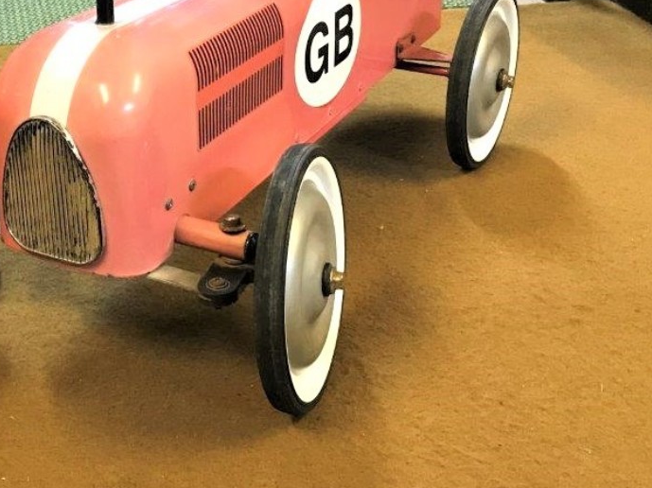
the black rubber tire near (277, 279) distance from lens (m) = 1.2
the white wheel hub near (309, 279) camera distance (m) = 1.3
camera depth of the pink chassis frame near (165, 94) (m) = 1.3
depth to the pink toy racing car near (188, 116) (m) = 1.3
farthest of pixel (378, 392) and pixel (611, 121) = pixel (611, 121)
